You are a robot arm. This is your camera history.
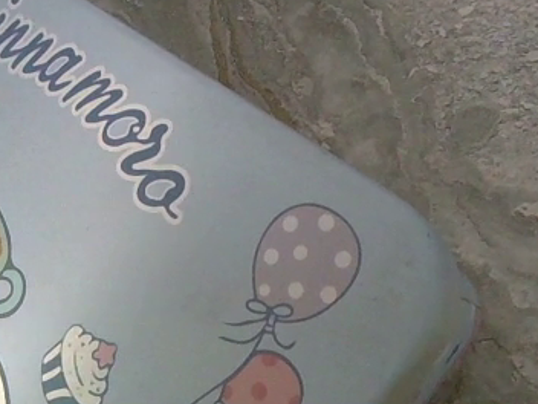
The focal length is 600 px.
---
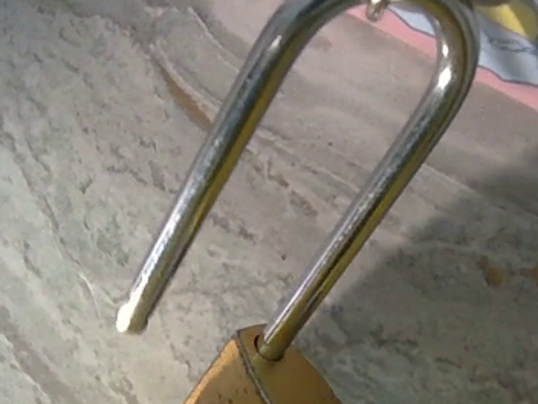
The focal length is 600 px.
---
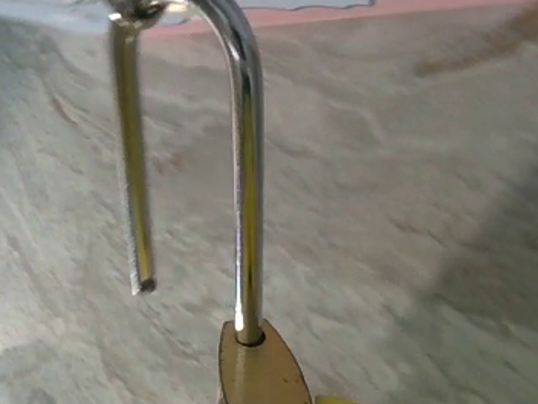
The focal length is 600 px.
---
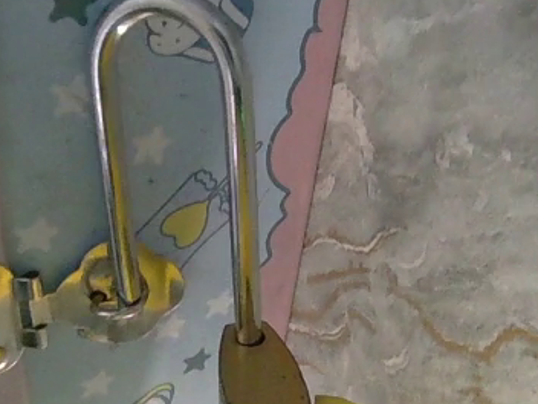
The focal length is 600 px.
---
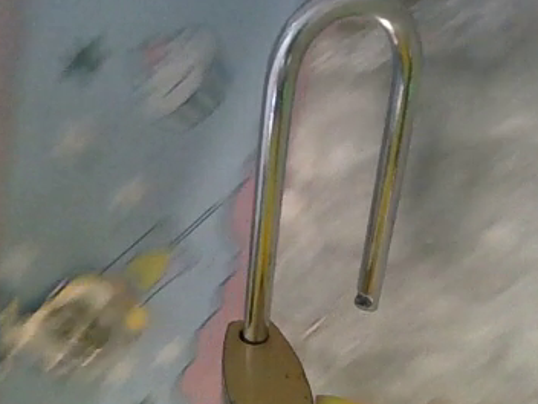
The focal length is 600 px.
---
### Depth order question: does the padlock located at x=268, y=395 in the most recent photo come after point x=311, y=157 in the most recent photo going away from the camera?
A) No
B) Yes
A)

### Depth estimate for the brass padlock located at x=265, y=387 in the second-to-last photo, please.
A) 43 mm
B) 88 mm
B)

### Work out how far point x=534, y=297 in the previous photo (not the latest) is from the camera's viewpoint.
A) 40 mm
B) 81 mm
B)

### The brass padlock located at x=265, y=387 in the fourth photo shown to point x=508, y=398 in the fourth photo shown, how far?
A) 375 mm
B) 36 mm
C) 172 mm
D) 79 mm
B)

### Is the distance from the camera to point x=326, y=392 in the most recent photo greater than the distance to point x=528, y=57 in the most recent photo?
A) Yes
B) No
A)

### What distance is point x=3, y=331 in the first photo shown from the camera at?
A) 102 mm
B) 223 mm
A)

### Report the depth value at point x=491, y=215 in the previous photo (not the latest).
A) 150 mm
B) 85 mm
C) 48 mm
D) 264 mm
B)

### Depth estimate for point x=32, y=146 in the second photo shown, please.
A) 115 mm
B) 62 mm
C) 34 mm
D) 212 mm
A)

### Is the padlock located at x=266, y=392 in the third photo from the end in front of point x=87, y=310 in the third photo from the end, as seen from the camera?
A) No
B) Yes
B)

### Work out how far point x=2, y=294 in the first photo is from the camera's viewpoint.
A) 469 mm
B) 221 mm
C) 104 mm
C)

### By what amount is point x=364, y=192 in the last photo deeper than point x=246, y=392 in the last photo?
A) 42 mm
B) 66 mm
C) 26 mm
C)

